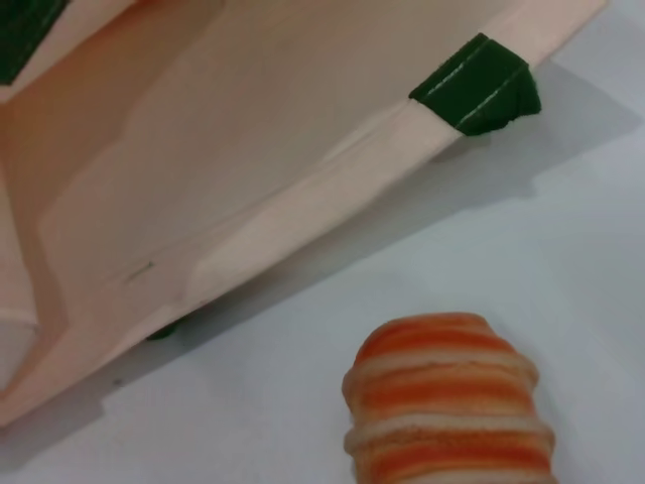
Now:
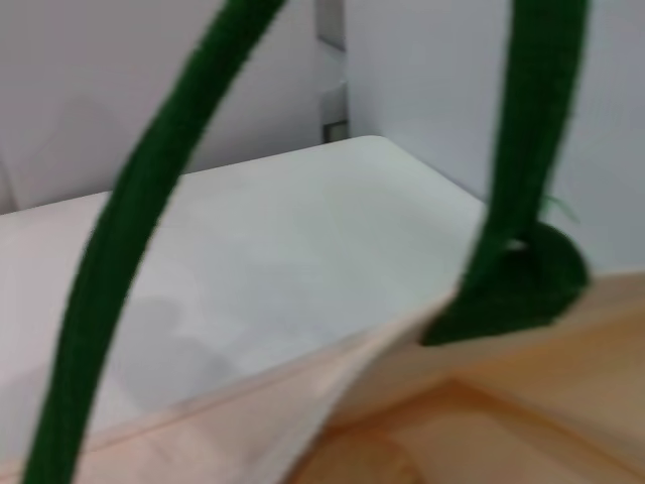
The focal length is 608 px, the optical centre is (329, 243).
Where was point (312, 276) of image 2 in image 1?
out of view
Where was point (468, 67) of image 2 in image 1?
out of view
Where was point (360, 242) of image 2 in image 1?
out of view
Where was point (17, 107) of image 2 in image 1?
out of view
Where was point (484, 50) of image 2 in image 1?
out of view
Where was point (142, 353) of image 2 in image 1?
out of view
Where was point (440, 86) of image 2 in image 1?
out of view
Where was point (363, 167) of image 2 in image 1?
out of view
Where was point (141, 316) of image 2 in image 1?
out of view
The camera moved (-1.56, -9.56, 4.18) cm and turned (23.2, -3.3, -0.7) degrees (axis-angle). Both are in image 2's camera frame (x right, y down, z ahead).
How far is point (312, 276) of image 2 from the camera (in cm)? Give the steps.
Match in image 1: out of view, so can't triangulate
Depth: about 52.0 cm
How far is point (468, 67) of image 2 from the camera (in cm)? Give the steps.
Match in image 1: out of view, so can't triangulate
Depth: about 62.1 cm
